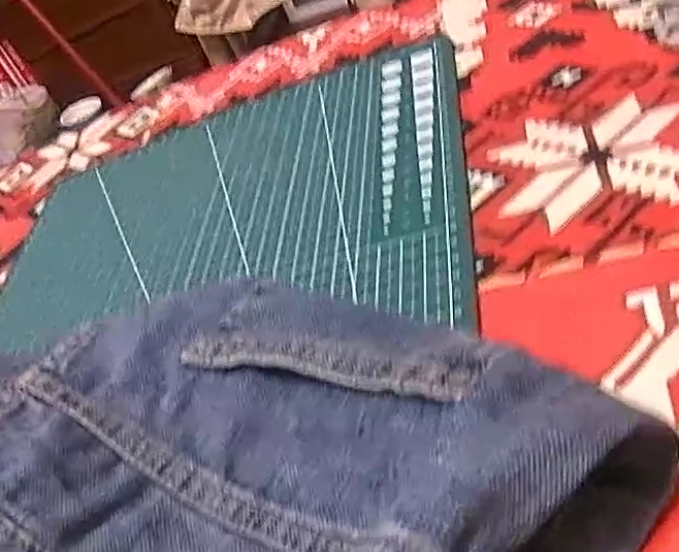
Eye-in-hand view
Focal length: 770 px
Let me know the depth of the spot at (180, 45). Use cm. 188.2
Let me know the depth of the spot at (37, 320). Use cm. 40.7
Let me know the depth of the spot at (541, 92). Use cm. 36.7
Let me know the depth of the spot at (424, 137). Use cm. 37.3
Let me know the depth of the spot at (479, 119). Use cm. 37.1
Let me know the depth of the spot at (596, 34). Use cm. 39.0
